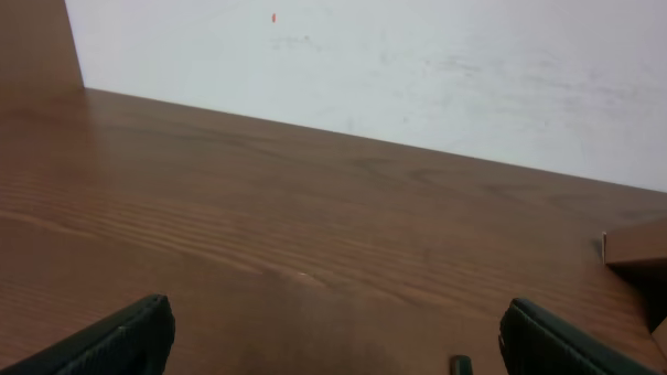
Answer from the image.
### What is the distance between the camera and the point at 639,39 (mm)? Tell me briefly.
The point at 639,39 appears at a camera distance of 497 mm.

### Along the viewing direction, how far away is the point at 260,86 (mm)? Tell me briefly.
The point at 260,86 sits 633 mm from the camera.

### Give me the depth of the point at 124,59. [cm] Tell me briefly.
The depth of the point at 124,59 is 65.5 cm.

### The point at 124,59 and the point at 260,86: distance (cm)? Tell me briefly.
The point at 124,59 and the point at 260,86 are 26.4 cm apart.

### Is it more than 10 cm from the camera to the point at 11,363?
yes

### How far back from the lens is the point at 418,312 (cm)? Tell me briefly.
The estimated depth of the point at 418,312 from the camera is 31.6 cm.

